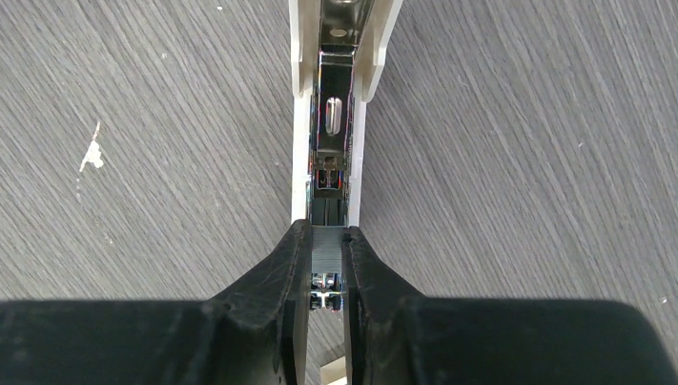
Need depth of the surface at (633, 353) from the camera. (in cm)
~3.2 centimeters

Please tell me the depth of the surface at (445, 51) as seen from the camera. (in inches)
~6.9 inches

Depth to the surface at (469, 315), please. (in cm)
~3.4 centimeters

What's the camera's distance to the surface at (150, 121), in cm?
~17.4 centimeters

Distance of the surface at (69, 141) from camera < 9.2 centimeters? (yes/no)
no

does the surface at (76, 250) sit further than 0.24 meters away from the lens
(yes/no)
no

